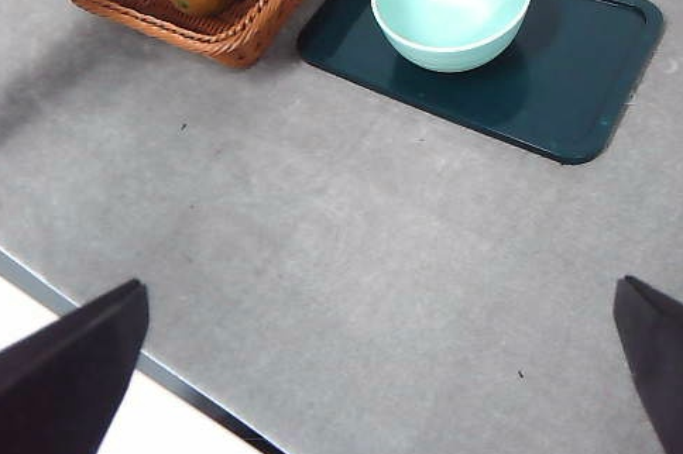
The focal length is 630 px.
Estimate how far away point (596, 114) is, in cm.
46.2
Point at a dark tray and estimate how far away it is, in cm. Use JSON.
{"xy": [553, 95], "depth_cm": 47.7}
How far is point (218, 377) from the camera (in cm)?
40.5
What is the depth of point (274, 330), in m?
0.416
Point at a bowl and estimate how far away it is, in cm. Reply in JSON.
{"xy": [449, 0], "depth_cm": 52.0}
